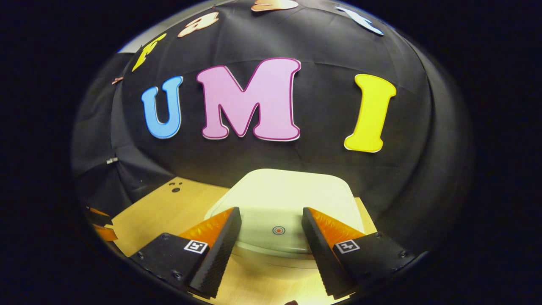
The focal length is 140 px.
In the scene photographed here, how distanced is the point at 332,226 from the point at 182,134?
618 millimetres

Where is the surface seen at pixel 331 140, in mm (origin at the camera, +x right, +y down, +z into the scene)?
(186, -56, 389)

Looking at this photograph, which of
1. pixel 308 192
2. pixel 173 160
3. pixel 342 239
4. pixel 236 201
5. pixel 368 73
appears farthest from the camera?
pixel 173 160

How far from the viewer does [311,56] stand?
268mm

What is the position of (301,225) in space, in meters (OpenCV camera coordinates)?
(0.036, 0.093, 0.140)

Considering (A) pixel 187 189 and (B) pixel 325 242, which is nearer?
(B) pixel 325 242

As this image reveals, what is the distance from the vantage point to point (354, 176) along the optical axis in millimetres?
444

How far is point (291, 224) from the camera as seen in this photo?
0.469 feet

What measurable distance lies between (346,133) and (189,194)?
0.76m

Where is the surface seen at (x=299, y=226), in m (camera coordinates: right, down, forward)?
(0.033, 0.094, 0.138)

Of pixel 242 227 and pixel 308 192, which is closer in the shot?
pixel 242 227

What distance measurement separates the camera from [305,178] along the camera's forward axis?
0.842ft

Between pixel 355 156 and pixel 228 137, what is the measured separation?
449mm

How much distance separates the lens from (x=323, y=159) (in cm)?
43.1

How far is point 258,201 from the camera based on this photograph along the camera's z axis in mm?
185

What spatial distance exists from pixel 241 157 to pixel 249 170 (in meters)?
0.07

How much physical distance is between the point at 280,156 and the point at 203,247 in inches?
16.13

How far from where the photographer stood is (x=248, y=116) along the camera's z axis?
40.1cm

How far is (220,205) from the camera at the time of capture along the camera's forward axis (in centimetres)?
16.9

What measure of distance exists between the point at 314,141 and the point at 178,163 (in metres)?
0.67

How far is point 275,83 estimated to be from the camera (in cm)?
33.0

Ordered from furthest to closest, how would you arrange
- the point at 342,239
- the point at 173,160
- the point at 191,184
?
the point at 191,184
the point at 173,160
the point at 342,239

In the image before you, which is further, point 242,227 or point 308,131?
point 308,131
